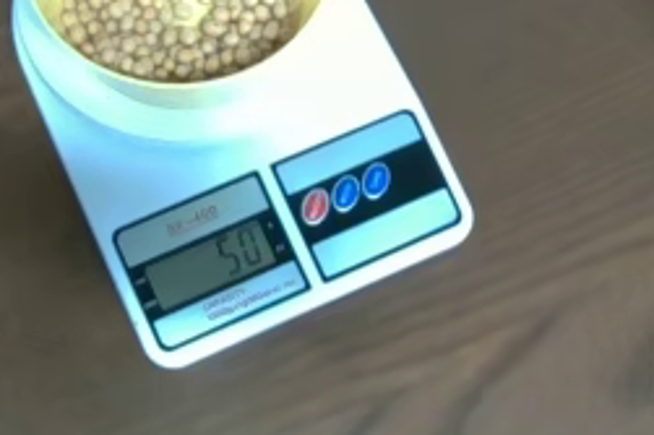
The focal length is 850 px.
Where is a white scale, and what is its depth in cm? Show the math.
Position in the image: (269, 199)
Endpoints: (74, 187), (388, 47)
Size in the image = sqrt((388 - 74)^2 + (187 - 47)^2) = 344 px
True size ≈ 15.0 cm
Distance = focal length * true size / size in the image = 850 * 15.0 / 344 = 37.1 cm
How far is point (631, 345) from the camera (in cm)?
36.6
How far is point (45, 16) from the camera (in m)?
0.327
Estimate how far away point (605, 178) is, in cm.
38.4
